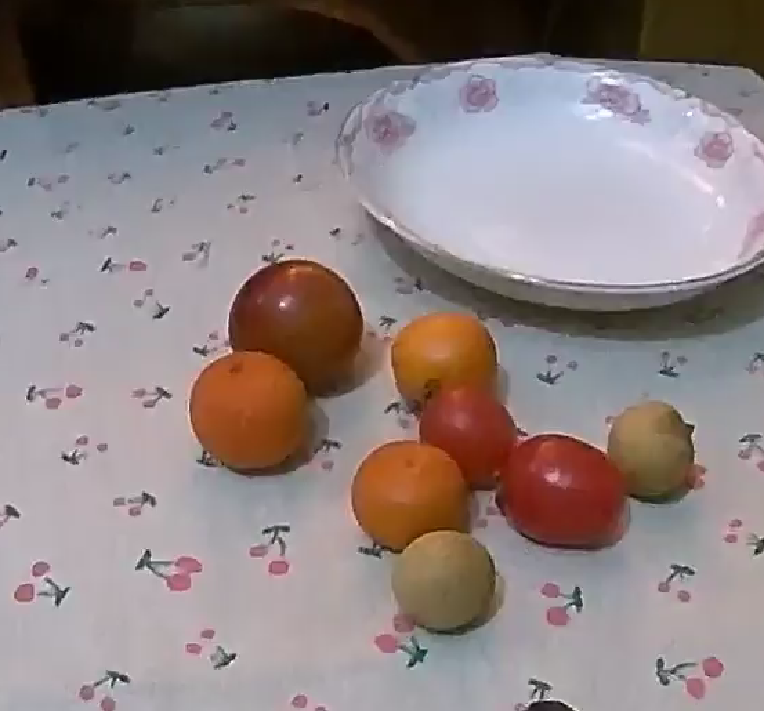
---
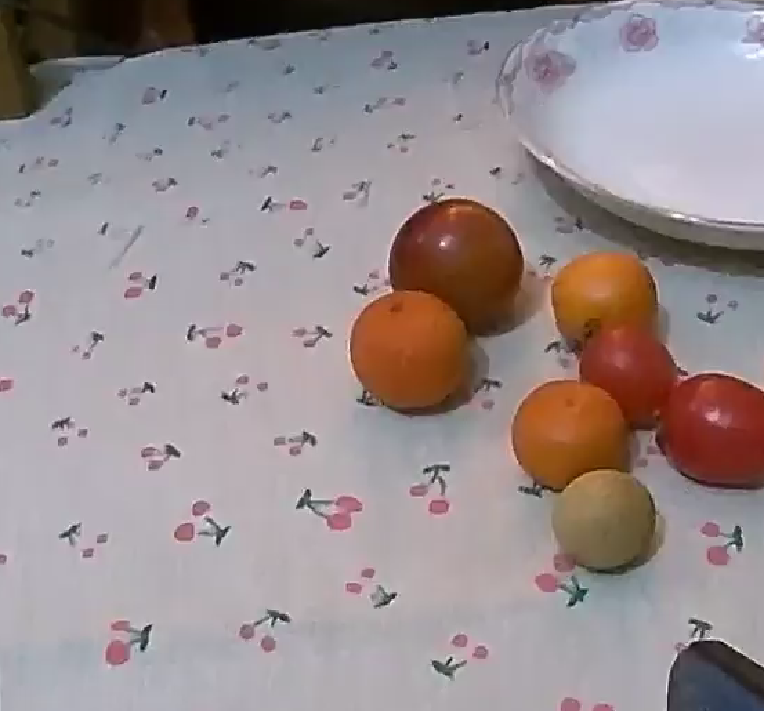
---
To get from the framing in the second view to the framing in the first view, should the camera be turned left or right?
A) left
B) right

B) right

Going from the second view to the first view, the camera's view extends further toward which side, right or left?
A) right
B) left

A) right

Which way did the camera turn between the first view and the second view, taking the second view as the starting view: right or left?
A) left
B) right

B) right

